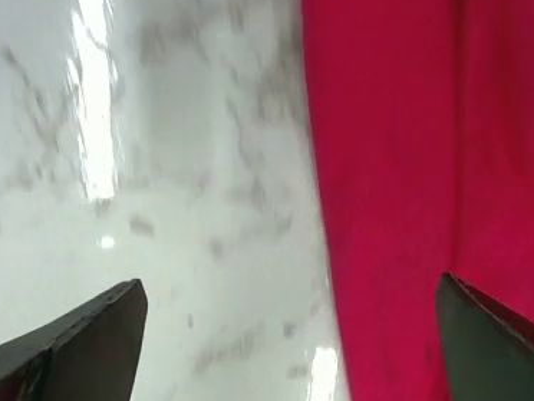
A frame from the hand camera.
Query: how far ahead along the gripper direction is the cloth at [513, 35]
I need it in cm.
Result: That'd be 10.5 cm.
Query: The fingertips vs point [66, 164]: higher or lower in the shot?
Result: The fingertips are lower in the shot.
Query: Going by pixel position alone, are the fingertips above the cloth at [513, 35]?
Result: No.
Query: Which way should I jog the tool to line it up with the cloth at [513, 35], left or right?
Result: Hmm, right.
